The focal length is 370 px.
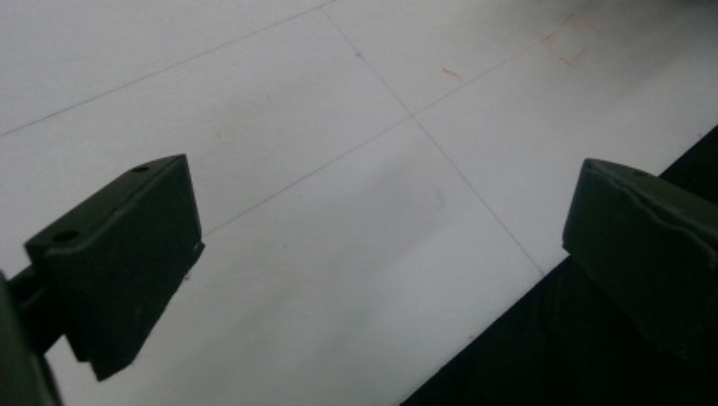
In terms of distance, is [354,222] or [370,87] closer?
[354,222]

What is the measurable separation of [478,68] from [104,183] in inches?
8.32

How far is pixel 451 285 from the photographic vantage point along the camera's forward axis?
173 mm

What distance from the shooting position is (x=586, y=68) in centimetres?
23.7

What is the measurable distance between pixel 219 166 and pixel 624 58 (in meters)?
0.268

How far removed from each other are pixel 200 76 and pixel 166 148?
0.147 ft

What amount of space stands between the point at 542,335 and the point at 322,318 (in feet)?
0.337

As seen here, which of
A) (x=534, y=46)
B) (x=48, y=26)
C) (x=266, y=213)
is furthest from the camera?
(x=534, y=46)

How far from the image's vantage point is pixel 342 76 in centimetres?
20.8

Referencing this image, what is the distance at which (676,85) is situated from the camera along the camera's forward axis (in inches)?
9.61

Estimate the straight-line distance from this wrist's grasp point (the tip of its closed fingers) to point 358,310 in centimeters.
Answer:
7.6

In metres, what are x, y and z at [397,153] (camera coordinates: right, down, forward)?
(0.020, -0.027, 0.195)

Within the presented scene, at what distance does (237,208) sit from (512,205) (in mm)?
139

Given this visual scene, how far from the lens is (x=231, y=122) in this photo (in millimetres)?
188

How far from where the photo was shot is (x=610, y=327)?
175 mm

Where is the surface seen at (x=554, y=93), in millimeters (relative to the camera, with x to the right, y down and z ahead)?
(121, -68, 226)

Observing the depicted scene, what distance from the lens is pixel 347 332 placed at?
0.522 feet

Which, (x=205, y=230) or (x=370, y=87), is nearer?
(x=205, y=230)

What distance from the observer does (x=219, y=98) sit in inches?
7.55

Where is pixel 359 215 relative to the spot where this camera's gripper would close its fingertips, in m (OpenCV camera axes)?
(-0.004, 0.011, 0.072)

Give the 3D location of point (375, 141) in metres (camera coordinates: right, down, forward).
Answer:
(0.008, -0.033, 0.196)

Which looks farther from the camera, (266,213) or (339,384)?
(266,213)

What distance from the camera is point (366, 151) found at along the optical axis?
0.632ft

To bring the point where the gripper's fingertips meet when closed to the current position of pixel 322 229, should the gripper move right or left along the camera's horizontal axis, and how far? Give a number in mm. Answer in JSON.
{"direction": "left", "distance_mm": 22}

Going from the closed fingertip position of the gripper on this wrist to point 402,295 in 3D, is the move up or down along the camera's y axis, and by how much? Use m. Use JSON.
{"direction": "down", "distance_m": 0.047}

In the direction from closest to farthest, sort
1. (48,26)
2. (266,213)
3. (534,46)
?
(266,213)
(48,26)
(534,46)

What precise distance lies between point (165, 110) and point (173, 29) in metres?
0.054
